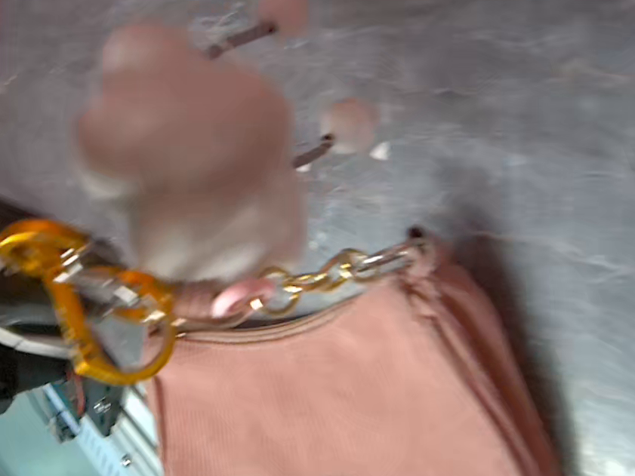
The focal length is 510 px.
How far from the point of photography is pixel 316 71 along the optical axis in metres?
0.288

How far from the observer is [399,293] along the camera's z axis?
24.5cm

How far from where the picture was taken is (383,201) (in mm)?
275

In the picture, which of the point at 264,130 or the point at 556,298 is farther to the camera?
the point at 556,298

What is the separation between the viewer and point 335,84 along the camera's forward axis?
0.926ft

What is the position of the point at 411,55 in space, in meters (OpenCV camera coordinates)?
(0.042, -0.082, 0.258)

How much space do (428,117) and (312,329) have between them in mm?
118

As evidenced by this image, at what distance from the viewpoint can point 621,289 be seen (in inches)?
8.89

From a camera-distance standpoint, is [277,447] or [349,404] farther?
[277,447]

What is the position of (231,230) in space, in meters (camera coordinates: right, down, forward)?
(-0.026, -0.002, 0.149)

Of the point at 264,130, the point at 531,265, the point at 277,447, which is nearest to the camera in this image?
the point at 264,130

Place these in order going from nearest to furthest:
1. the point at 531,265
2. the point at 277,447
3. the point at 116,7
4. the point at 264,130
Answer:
1. the point at 264,130
2. the point at 531,265
3. the point at 277,447
4. the point at 116,7

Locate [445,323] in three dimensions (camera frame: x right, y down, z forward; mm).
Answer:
(51, 33, 234)

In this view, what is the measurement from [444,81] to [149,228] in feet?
0.544

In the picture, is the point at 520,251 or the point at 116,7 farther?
the point at 116,7

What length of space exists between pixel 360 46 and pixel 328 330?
0.139 metres

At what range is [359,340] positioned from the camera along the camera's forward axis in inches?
10.60

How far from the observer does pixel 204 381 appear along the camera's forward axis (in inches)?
13.51

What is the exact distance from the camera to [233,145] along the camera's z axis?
14.9cm

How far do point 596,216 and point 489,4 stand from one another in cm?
9.3

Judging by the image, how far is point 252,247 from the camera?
6.15 inches

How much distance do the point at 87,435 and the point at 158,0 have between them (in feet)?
1.262

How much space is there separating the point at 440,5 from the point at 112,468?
1.448 feet
